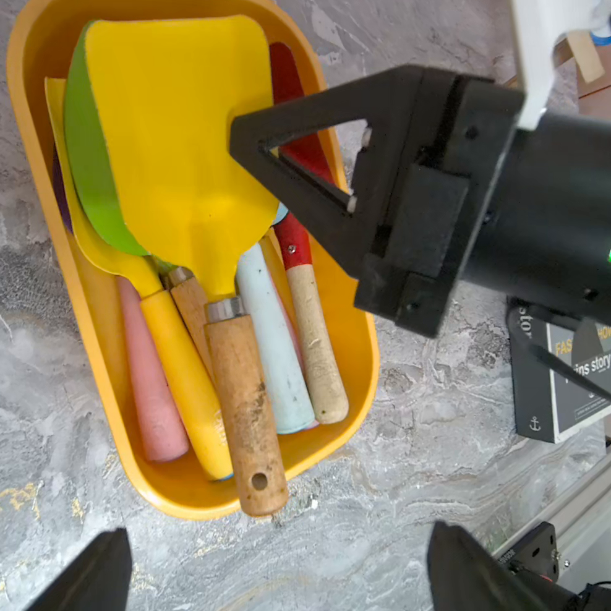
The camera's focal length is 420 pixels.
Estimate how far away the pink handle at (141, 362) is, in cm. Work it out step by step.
Real size ≈ 9.4 cm
Edge pixels: (117, 286), (172, 461)
Apparent size = √((172 − 117)² + (461 − 286)²) = 183 px
Depth = focal length × real size / apparent size = 420 × 9.4 / 183 = 21.6 cm
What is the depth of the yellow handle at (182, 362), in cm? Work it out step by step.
Real size ≈ 9.9 cm
Edge pixels: (156, 292), (225, 478)
Apparent size = √((225 − 156)² + (478 − 292)²) = 198 px
Depth = focal length × real size / apparent size = 420 × 9.9 / 198 = 21.0 cm
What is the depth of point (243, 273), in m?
0.230
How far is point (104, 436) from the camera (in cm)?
24.2
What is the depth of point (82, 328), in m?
0.177
